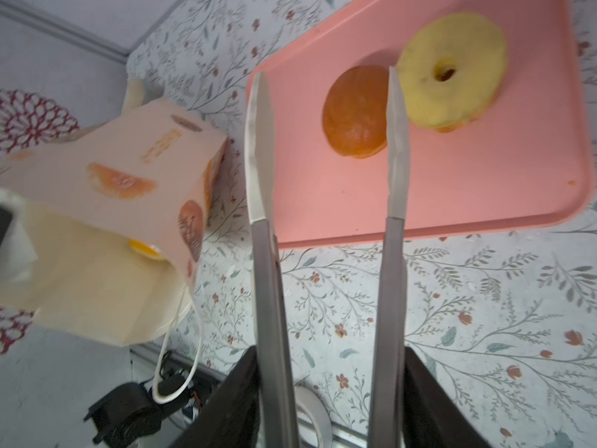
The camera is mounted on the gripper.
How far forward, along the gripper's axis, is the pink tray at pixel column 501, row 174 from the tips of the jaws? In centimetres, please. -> 16.2 cm
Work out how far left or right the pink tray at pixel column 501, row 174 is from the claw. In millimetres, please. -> right: 162 mm
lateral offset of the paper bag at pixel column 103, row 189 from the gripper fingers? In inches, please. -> left: 8.6 in
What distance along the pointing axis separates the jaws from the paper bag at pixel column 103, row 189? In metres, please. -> 0.169 m
